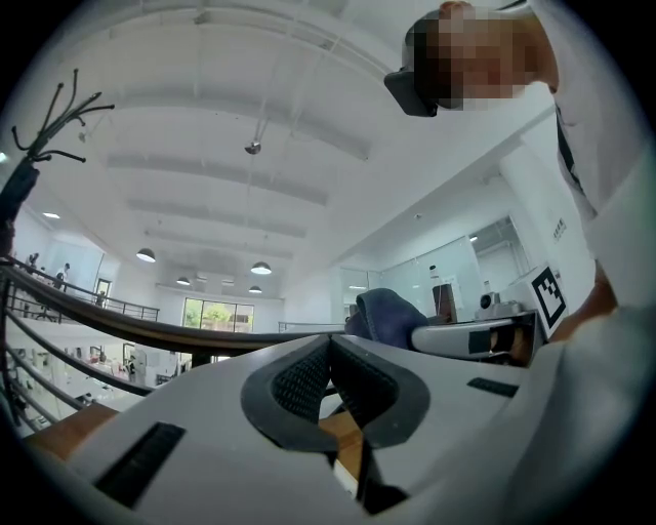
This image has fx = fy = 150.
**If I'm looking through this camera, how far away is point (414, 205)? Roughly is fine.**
It's about 2.2 m away.

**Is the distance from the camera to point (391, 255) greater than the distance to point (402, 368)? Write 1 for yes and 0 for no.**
1

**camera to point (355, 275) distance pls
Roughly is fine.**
I'd estimate 5.4 m.

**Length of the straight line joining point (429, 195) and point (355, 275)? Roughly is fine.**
I'd say 3.8 m.

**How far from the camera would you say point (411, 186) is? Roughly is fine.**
About 2.2 m.

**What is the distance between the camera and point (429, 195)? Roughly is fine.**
Its depth is about 2.0 m.

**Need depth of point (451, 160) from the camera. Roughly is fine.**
Roughly 1.6 m from the viewpoint.

